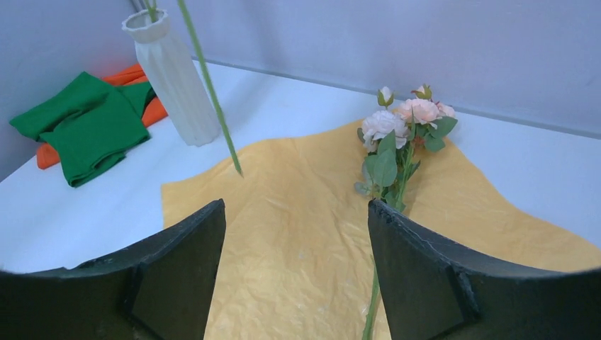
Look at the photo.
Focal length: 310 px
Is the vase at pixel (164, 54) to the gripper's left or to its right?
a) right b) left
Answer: b
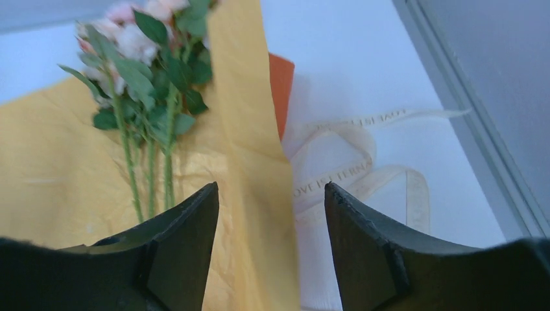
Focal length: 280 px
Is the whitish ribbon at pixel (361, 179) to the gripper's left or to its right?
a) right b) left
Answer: a
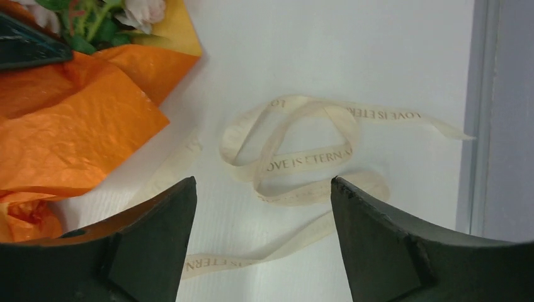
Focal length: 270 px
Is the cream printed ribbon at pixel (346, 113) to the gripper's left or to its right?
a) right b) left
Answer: a
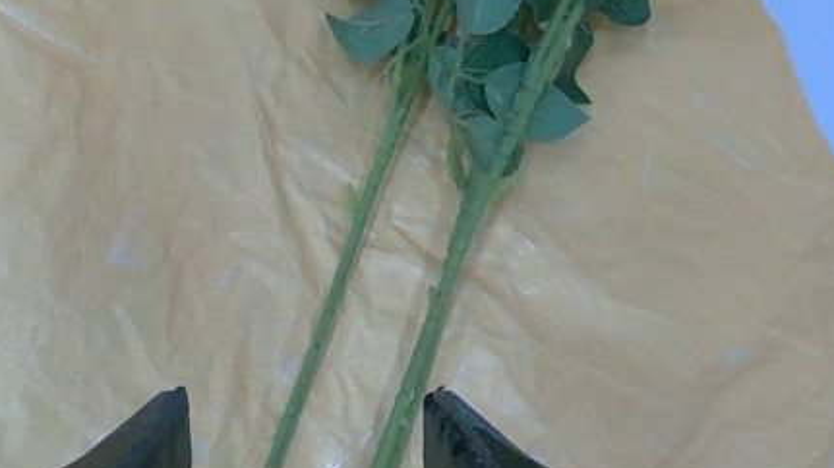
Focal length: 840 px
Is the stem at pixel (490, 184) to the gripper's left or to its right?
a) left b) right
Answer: b
